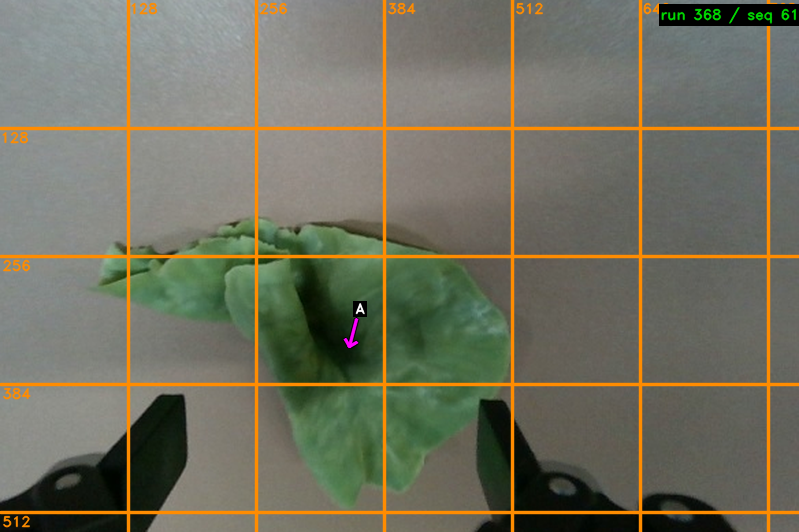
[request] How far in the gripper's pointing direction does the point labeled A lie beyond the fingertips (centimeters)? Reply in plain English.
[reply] Estimated 2.5 cm.
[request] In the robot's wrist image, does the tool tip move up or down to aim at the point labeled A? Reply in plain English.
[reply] Needs to go up.
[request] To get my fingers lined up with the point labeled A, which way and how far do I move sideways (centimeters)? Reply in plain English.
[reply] Roughly 0.5 cm right for the point labeled A.
